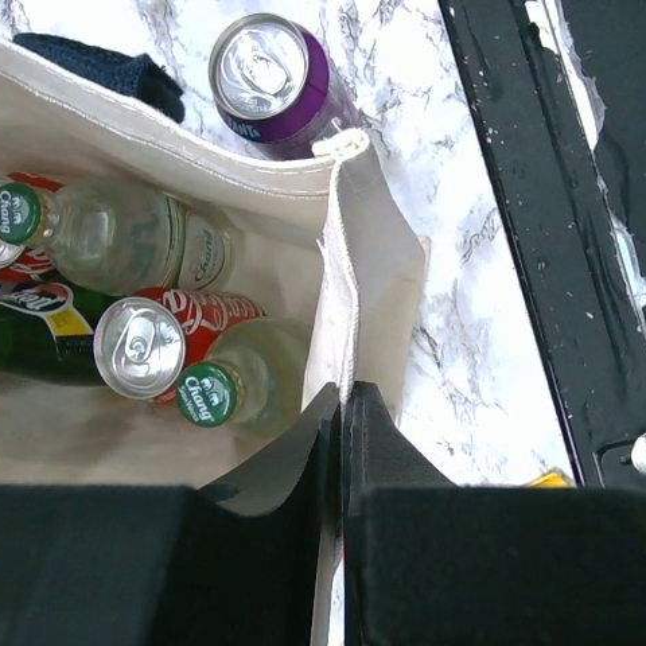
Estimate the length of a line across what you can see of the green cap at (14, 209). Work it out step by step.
Physical span ≈ 2.6 cm
Endpoints: (14, 183), (14, 244)
Span in the image = 244 − 183 = 61 px
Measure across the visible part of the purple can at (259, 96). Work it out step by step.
Physical span ≈ 6.3 cm
Endpoints: (222, 117), (327, 58)
Span in the image = √((327 − 222)² + (117 − 58)²) = 120 px
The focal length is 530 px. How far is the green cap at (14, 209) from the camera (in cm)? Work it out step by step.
Distance from the camera = focal length × physical span / span in the image = 530 × 2.6 / 61 = 22.6 cm
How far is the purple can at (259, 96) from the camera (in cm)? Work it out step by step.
Distance from the camera = focal length × physical span / span in the image = 530 × 6.3 / 120 = 27.8 cm
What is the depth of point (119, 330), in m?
0.277
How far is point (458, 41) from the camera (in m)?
0.359
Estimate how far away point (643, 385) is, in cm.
33.9
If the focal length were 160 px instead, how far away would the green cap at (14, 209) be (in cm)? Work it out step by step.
Distance from the camera = focal length × physical span / span in the image = 160 × 2.6 / 61 = 6.8 cm
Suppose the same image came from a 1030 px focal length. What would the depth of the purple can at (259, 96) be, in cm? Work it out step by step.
Distance from the camera = focal length × physical span / span in the image = 1030 × 6.3 / 120 = 54.1 cm
